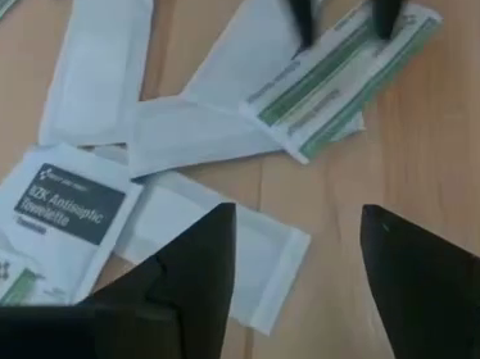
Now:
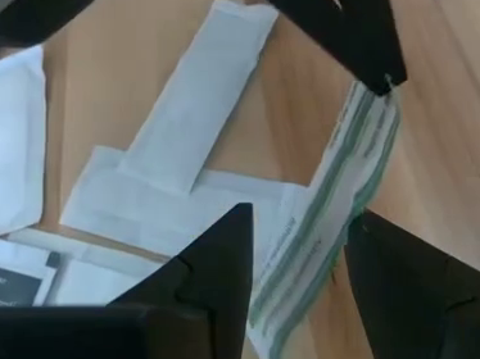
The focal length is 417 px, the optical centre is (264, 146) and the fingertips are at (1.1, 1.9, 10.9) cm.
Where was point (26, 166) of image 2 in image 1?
[122, 85]
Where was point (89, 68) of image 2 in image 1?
[200, 5]
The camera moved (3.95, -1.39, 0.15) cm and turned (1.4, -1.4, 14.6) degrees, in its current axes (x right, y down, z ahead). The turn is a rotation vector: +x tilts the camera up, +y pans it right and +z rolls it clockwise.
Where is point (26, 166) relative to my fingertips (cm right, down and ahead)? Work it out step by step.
Same point in image 1: (122, 85)
Lens distortion: small
Corrected for the turn = (122, 85) rotated by (-1.4, 1.4, -14.6) degrees = (124, 132)
Parallax in x = 124 − 26 = 98 px
Pixels from centre = 124 − 264 = -140 px
Depth = (focal length × move right − pixels from centre × move ahead) / parallax = (417 × 3.95 − (-140) × 0.15) / 98 = (1647.15 − (-21)) / 98 = 1668.15 / 98 = 17.0 cm
Right of the camera = (x − centre x) × depth / focal length = (26 − 264) × 17.0 / 417 = -9.7 cm
Down from the camera = (y − centre y) × depth / focal length = (166 − 146) × 17.0 / 417 = 0.8 cm
Offset = (right, down, depth) − fingertips = (-9.7, 0.8, 17.0) − (1.1, 1.9, 10.9) = (-10.8, -1.1, 6.1) cm
Between the fingers? no
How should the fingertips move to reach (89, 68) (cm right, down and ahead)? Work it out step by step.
Same point in image 1: (200, 5)
Lens distortion: small
Corrected for the turn = (200, 5) rotated by (-1.4, 1.4, -14.6) degrees = (179, 36)
Parallax in x = 179 − 89 = 90 px
Pixels from centre = 179 − 264 = -85 px
Depth = (focal length × move right − pixels from centre × move ahead) / parallax = (417 × 3.95 − (-85) × 0.15) / 90 = (1647.15 − (-12.75)) / 90 = 1659.9 / 90 = 18.4 cm
Right of the camera = (x − centre x) × depth / focal length = (89 − 264) × 18.4 / 417 = -7.7 cm
Down from the camera = (y − centre y) × depth / focal length = (68 − 146) × 18.4 / 417 = -3.4 cm
Offset = (right, down, depth) − fingertips = (-7.7, -3.4, 18.4) − (1.1, 1.9, 10.9) = (-8.8, -5.3, 7.5) cm
Between the fingers? no
